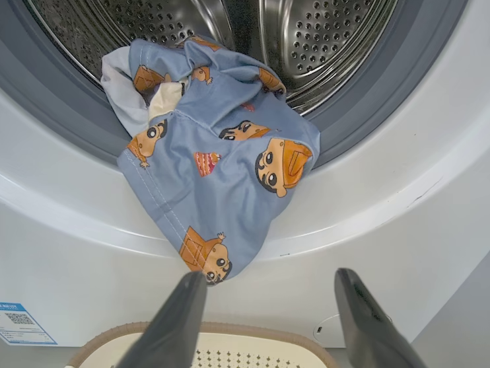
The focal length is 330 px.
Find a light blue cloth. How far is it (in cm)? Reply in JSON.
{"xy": [219, 158], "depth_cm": 24.0}
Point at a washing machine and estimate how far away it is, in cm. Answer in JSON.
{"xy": [452, 84], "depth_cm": 22.5}
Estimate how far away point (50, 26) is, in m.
0.254
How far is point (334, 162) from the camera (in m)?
0.268
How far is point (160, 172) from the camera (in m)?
0.237
